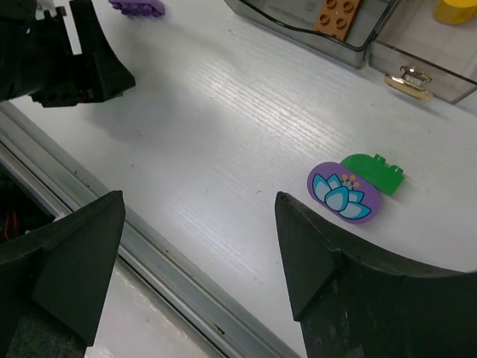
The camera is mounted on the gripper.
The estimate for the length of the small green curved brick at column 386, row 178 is 41 mm.
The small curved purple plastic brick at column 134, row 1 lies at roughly 387 mm from the camera.
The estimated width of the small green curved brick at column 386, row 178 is 24 mm.
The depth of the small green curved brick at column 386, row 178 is 271 mm.
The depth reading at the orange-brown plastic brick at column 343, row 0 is 311 mm.
